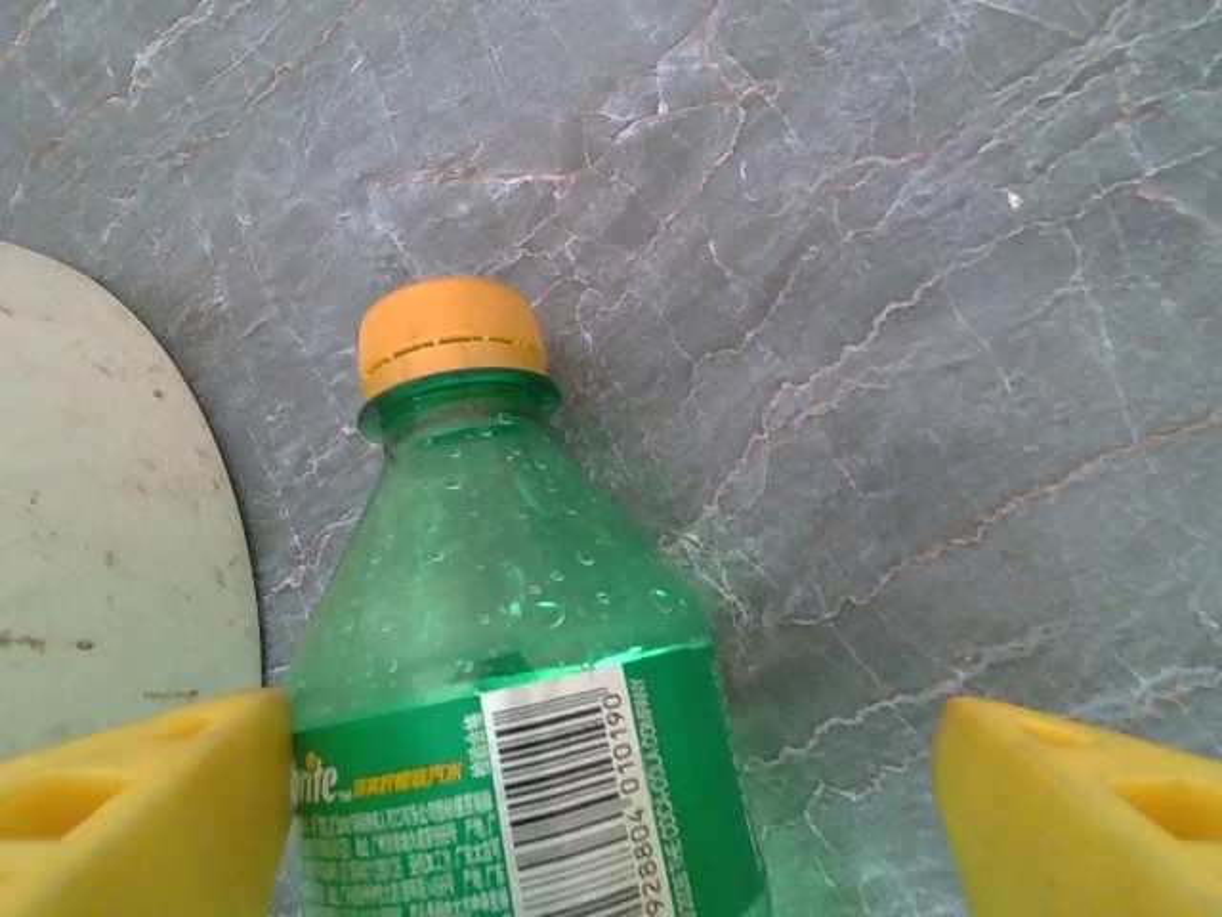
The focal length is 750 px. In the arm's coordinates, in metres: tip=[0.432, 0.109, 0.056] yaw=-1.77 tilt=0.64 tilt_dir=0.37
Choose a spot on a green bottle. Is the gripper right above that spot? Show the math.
Green bottle: at (510, 746)
Spot straight below the gripper: (621, 733)
Error right in the image ≈ -0.006 m
Error up in the image ≈ 0.003 m
Image right, in the arm's axes = (cos(yaw), sin(yaw)) = (cos(-1.77), sin(-1.77)) = (-0.198, -0.980)
Image up, in the arm's axes = (-sin(yaw), cos(yaw)) = (0.980, -0.198)
Move = error right × image right + error up × image up = -0.006 × (-0.198, -0.980) + 0.003 × (0.980, -0.198) = (0.004, 0.005) m
Target = tip + move = (0.432, 0.109) + (0.004, 0.005) = (0.436, 0.114) m
Distance to move = √(0.004² + 0.005²) = 0.006 m
Lined up (within 0.02 m)? 0.006 < 0.02, so yes
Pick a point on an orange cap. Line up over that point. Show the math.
Orange cap: at (447, 323)
Spot straight below the gripper: (621, 733)
Error right in the image ≈ -0.027 m
Error up in the image ≈ 0.055 m
Image right, in the arm's axes = (cos(yaw), sin(yaw)) = (cos(-1.77), sin(-1.77)) = (-0.198, -0.980)
Image up, in the arm's axes = (-sin(yaw), cos(yaw)) = (0.980, -0.198)
Move = error right × image right + error up × image up = -0.027 × (-0.198, -0.980) + 0.055 × (0.980, -0.198) = (0.059, 0.016) m
Target = tip + move = (0.432, 0.109) + (0.059, 0.016) = (0.491, 0.125) m
Distance to move = √(0.059² + 0.016²) = 0.061 m
Lined up already (within 0.02 m)? 0.061 ≥ 0.02, so no
